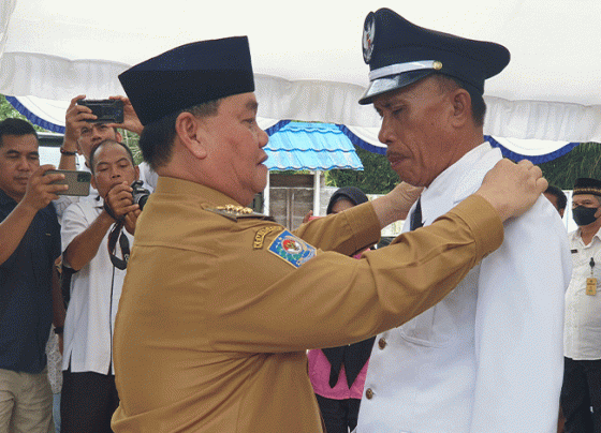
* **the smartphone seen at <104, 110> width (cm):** 6.9
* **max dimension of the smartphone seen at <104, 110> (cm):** 13.9
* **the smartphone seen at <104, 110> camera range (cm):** 271.3
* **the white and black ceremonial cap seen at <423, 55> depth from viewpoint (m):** 1.750
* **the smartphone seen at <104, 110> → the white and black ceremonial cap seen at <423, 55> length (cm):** 126.6
